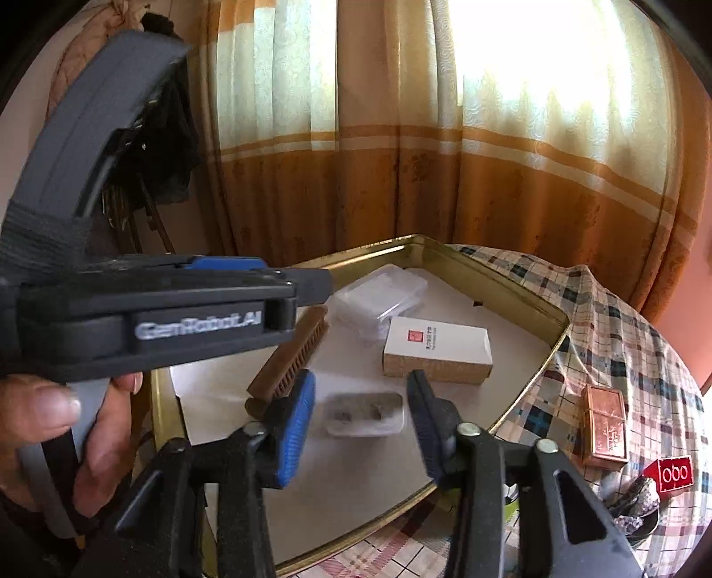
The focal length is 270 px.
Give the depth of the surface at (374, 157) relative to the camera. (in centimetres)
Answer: 62.7
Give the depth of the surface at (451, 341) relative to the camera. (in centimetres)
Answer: 18.5
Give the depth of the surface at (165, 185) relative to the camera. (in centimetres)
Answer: 89.0
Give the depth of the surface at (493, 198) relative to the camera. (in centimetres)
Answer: 56.0
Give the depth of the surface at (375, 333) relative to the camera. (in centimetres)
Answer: 22.1
